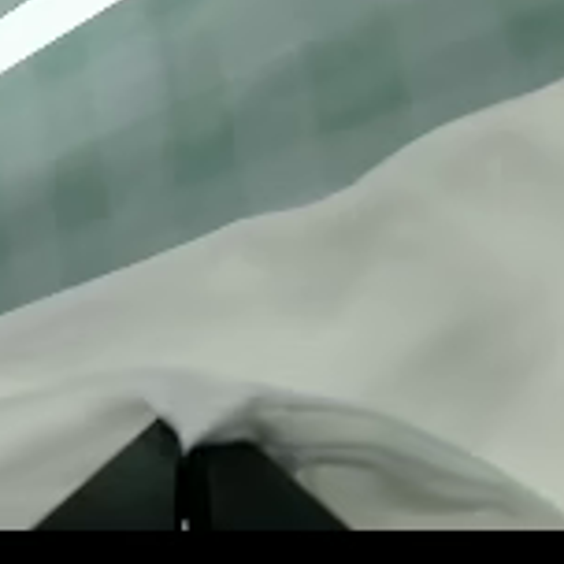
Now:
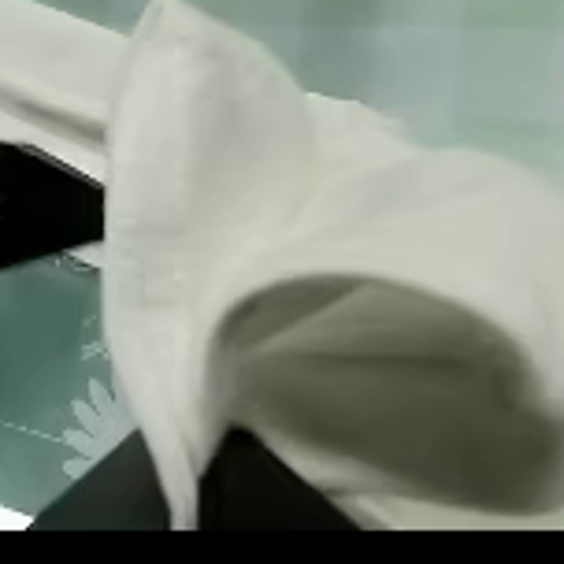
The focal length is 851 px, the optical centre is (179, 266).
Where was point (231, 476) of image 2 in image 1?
on the gripper
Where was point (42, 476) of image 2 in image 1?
out of view
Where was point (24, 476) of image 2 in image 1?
out of view
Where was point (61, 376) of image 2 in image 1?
out of view
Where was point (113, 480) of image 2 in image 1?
on the gripper
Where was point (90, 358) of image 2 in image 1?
out of view
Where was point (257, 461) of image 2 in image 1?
on the gripper
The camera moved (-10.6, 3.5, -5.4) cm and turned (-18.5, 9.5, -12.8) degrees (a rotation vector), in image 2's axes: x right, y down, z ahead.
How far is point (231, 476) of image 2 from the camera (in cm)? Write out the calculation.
In image 1: it moves with the camera, so can't triangulate
Depth: about 15.2 cm
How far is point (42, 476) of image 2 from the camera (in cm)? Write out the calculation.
In image 1: out of view, so can't triangulate
Depth: about 54.4 cm
